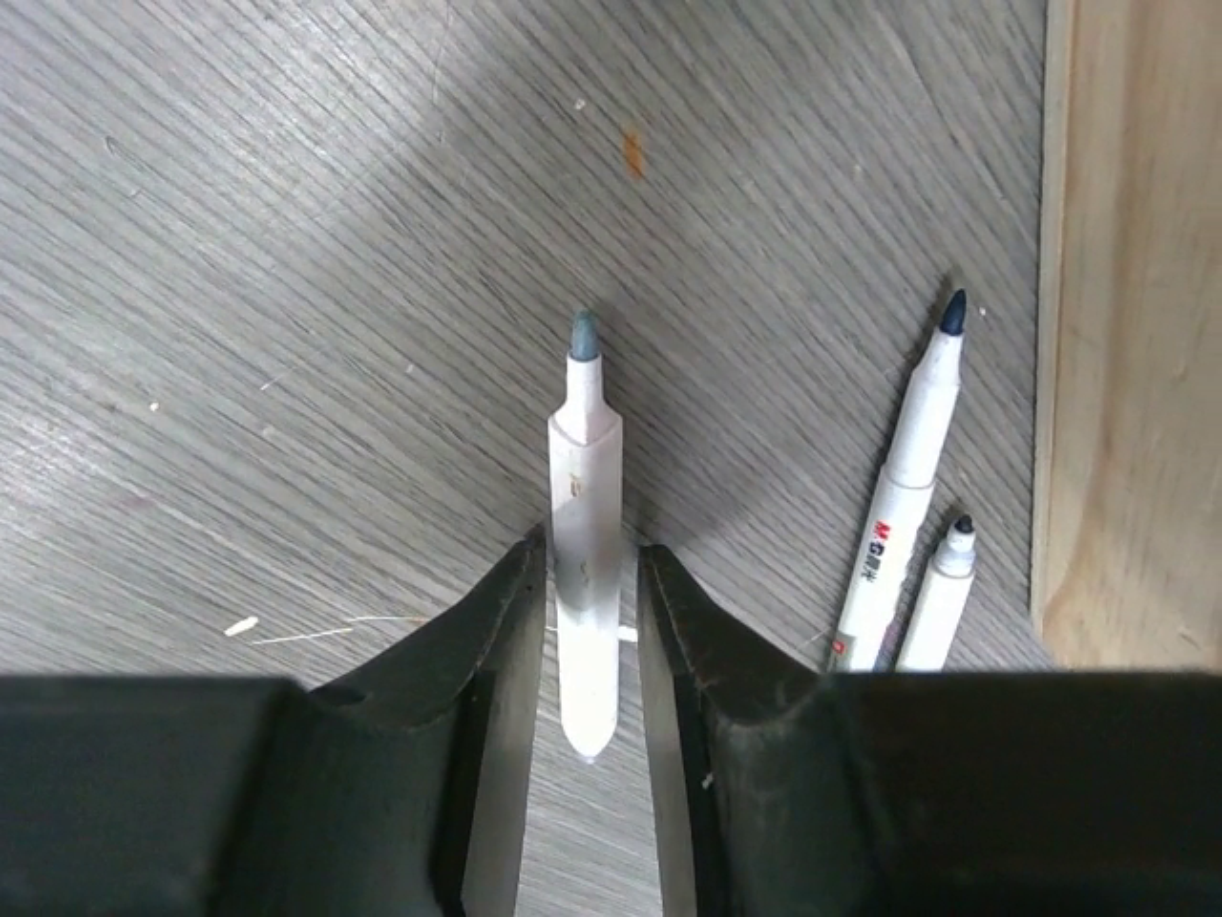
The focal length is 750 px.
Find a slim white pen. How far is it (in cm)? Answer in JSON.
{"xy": [583, 430], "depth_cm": 12.5}
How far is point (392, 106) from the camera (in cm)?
10.0
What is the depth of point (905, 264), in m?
0.12
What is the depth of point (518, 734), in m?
0.10
